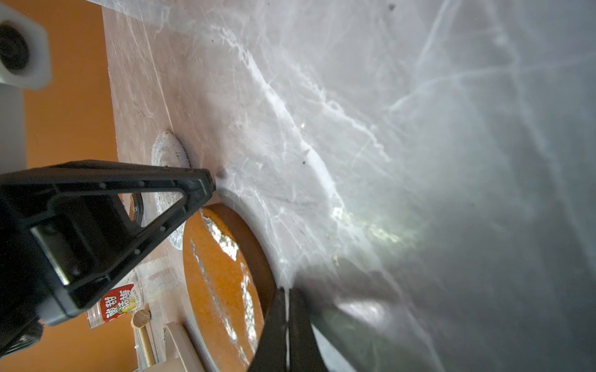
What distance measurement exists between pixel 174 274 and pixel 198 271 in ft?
0.380

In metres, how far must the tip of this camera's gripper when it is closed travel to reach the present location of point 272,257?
0.020

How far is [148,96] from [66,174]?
0.577 feet

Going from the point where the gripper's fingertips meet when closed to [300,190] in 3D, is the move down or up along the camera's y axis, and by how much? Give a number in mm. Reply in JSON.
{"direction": "up", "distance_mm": 46}

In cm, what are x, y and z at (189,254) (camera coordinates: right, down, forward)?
(-8.0, 5.5, 16.5)

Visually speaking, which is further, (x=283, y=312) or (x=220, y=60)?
(x=220, y=60)

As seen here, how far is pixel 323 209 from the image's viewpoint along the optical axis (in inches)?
3.18

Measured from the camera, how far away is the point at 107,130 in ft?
1.584

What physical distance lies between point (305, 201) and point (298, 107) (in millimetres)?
36

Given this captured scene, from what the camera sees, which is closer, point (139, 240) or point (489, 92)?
point (489, 92)

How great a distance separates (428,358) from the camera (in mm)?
60

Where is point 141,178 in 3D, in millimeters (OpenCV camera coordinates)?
(-77, -1, 108)

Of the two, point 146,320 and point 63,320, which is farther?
point 146,320

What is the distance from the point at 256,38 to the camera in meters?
0.097

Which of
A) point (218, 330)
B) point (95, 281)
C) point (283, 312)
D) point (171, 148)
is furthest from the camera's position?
point (171, 148)

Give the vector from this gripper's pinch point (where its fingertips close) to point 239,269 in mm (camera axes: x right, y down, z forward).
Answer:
(-27, -5, 18)

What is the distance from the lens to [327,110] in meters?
0.075

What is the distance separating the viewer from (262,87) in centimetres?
9.7

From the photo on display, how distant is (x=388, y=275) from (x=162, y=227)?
115 mm

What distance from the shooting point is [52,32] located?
1.302 feet

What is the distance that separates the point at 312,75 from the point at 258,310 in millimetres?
106

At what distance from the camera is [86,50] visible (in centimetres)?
43.3

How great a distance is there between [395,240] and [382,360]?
0.134 feet

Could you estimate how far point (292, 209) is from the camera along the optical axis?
3.66 inches

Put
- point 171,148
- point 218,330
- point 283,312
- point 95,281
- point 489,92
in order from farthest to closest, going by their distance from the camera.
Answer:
point 171,148 > point 218,330 > point 95,281 > point 283,312 > point 489,92

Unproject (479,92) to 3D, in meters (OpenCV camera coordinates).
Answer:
(0.042, -0.018, 0.047)

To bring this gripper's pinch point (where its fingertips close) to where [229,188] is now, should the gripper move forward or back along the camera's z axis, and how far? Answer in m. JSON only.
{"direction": "forward", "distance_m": 0.036}
